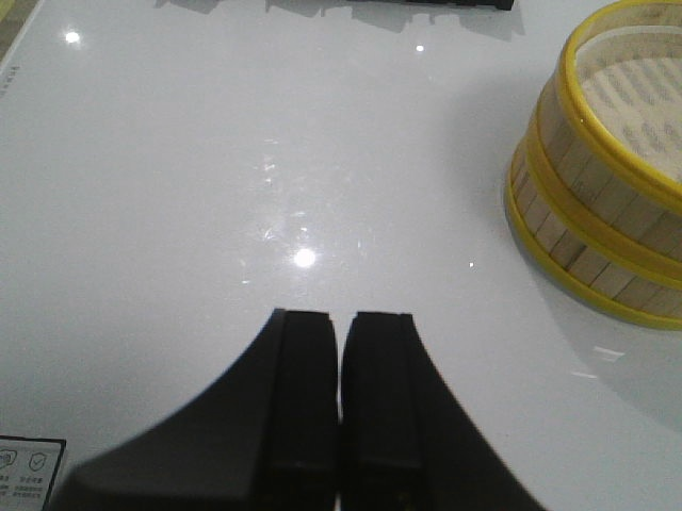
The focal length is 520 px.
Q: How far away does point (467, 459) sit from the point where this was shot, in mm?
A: 73mm.
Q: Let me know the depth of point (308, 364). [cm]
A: 9.2cm.
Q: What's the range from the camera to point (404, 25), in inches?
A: 22.8in.
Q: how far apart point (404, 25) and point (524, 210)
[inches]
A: 11.0in.
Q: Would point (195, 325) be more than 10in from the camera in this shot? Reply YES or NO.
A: YES.
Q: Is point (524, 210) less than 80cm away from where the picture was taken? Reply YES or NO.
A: YES.
